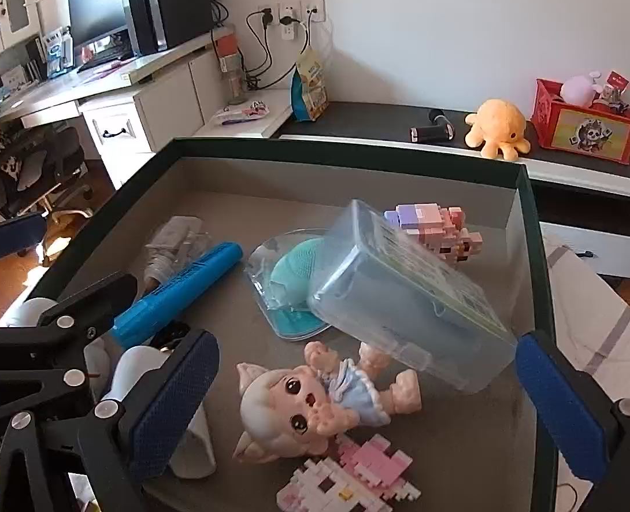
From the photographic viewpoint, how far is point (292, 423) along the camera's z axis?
131 millimetres

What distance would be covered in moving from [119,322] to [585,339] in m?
0.270

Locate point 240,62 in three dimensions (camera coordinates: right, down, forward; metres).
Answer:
(-0.294, -0.698, 1.154)

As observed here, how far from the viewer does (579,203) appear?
2.669ft

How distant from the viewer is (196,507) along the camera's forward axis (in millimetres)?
131

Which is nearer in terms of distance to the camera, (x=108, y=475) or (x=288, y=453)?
(x=108, y=475)

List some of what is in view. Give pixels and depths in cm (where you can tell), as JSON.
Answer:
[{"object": "doll", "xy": [314, 398], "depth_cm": 13.6}, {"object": "pink-white brick cat", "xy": [348, 496], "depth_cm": 11.2}, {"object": "clear plastic box", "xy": [412, 305]}]

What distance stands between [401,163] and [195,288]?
0.157 meters

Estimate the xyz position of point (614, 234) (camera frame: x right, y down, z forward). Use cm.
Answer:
(86.2, -4.7, 76.7)

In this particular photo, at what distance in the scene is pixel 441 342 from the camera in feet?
0.423

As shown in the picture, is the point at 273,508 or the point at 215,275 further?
the point at 215,275

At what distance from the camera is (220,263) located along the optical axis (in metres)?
0.227

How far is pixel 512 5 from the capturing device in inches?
30.22

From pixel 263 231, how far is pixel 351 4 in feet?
3.500

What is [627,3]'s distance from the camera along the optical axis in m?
0.563

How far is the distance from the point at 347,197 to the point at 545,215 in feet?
2.759

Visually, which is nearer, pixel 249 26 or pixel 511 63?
pixel 511 63

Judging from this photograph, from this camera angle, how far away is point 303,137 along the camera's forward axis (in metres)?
1.040
